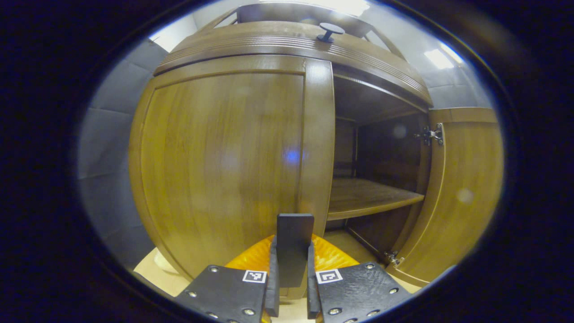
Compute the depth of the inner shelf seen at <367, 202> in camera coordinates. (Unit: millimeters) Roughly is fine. 216
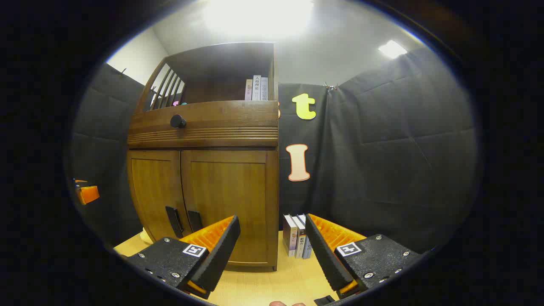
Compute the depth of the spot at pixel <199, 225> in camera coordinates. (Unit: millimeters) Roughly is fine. 303
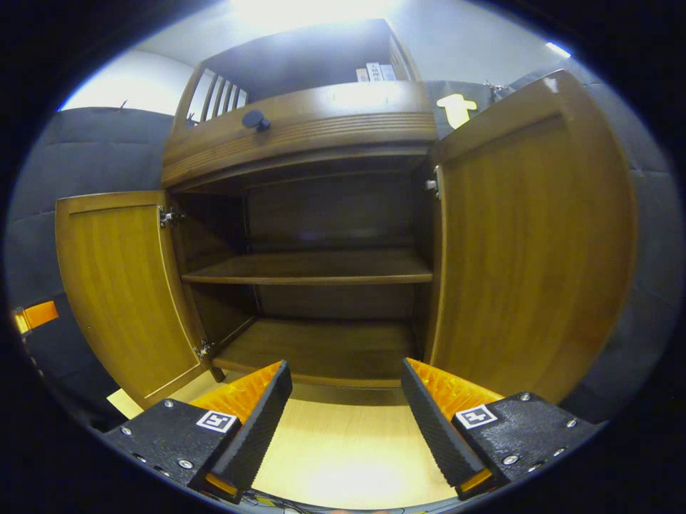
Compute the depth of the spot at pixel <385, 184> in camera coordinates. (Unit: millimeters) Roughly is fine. 660
